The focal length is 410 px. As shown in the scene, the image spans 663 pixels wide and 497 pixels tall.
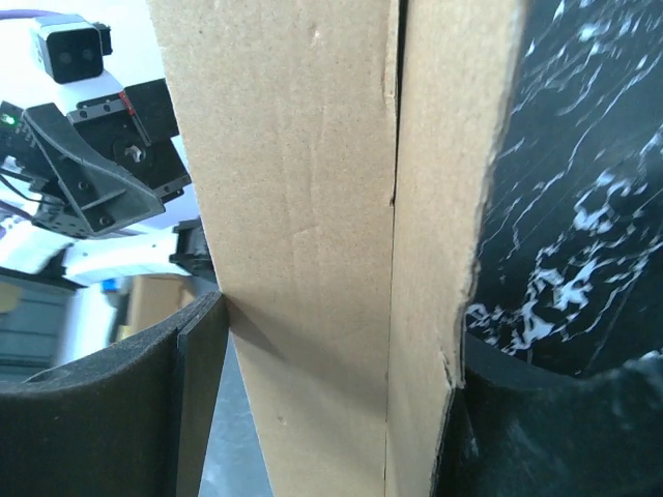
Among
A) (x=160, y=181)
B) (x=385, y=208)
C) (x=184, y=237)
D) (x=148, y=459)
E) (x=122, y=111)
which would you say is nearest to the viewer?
(x=148, y=459)

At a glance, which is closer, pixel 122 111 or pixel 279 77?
pixel 279 77

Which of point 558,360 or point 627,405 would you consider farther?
point 558,360

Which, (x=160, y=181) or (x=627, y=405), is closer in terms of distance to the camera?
(x=627, y=405)

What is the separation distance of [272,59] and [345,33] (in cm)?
1.6

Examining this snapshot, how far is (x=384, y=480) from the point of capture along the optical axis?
162 millimetres

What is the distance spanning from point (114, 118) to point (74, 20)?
7.4cm

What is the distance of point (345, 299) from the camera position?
11.6cm

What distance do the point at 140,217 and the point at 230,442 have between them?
0.459 metres

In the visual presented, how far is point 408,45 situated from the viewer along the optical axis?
0.254 ft

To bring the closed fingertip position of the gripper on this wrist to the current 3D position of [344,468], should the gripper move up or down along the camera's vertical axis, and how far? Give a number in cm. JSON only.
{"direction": "down", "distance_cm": 7.0}

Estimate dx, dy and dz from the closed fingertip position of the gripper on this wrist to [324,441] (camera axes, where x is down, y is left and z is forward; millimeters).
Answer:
(56, -5, 6)

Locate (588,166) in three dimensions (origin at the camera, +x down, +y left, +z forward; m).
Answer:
(-0.062, -0.183, 0.288)

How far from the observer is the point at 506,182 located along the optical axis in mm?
341

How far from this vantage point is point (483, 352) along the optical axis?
0.284 feet

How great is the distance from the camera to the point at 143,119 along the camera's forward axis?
348 millimetres

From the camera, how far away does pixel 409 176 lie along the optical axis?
0.083 meters

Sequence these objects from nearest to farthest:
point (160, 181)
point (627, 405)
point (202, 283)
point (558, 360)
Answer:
1. point (627, 405)
2. point (558, 360)
3. point (160, 181)
4. point (202, 283)

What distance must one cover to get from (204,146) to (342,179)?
0.116ft

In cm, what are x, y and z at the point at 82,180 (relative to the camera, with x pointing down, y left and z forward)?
(-5.3, 18.6, 30.0)

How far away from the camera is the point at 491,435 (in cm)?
6.6

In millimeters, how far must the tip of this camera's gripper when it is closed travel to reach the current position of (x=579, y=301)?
215

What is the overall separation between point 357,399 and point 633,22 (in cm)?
33.1

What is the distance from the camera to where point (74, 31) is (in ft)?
1.004

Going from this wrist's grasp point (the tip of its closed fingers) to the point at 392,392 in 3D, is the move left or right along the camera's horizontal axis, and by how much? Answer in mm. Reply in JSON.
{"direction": "right", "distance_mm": 26}

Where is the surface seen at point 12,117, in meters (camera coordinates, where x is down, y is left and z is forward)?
(-0.111, 0.264, 0.333)

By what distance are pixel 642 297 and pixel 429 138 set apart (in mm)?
250
